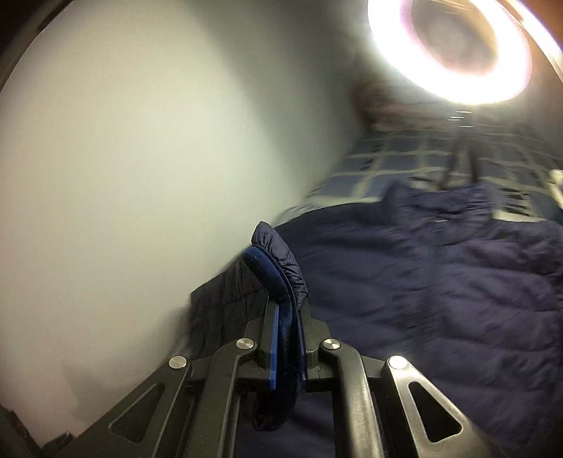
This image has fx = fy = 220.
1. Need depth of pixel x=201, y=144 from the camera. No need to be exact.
36 centimeters
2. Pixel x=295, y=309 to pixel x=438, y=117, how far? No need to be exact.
103 centimeters
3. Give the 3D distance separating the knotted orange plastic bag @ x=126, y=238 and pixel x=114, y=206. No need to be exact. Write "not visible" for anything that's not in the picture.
not visible
